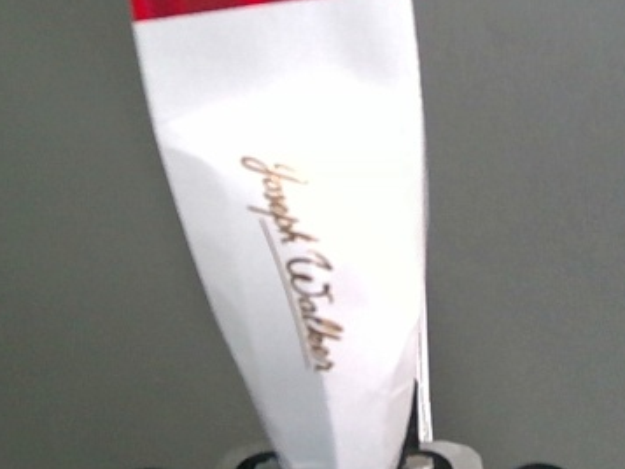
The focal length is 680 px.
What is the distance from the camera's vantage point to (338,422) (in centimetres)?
10.3

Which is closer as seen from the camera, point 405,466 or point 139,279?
point 405,466

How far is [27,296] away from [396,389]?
1.210ft

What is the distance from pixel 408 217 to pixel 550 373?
287 millimetres

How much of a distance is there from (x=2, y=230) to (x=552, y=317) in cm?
32.1

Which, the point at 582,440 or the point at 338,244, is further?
the point at 582,440

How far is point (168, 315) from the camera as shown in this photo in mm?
408

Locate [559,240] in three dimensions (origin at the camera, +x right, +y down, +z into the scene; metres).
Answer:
(0.130, 0.004, 0.345)

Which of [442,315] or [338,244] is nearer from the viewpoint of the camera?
[338,244]

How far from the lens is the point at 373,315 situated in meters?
0.101

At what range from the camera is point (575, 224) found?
1.123 feet

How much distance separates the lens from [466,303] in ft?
1.182

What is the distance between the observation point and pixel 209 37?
0.095 metres

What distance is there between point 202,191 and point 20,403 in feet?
1.259

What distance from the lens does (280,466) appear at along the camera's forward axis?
0.109 meters

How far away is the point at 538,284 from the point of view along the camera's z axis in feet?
1.150

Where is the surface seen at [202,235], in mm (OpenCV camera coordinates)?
(-16, 0, 101)

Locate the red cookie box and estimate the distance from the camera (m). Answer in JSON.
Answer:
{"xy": [298, 196], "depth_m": 0.097}
